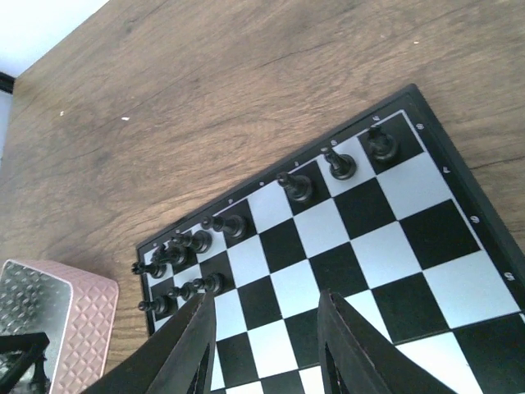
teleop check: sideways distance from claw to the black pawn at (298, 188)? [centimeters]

From here, 2.2 centimeters right.

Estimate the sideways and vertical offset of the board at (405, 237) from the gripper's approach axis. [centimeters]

The gripper should go 8.3 centimeters right and 3.0 centimeters down.

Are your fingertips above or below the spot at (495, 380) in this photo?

In the photo, the fingertips are above the spot at (495, 380).

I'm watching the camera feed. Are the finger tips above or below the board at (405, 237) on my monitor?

In the shot, the finger tips are below the board at (405, 237).

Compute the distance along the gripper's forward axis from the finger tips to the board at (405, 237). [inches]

Estimated 3.5 inches.

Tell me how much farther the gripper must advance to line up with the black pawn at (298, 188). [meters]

Close to 0.128 meters.

